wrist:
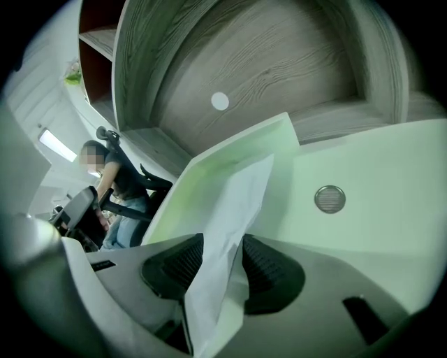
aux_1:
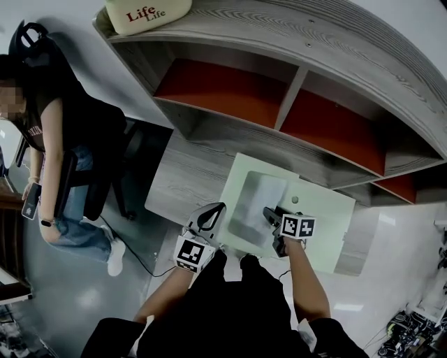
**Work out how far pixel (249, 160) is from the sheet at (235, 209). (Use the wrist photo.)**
The actual distance between pixel (249, 160) and the sheet at (235, 209) is close to 8 centimetres.

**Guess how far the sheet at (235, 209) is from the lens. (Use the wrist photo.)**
Measured from the camera, the sheet at (235, 209) is 14 centimetres away.

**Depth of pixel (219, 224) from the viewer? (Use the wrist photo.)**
Relative to the camera, pixel (219, 224) sits at a depth of 14 centimetres.

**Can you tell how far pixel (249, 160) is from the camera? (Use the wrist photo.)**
Judging by eye, pixel (249, 160) is 17 centimetres from the camera.

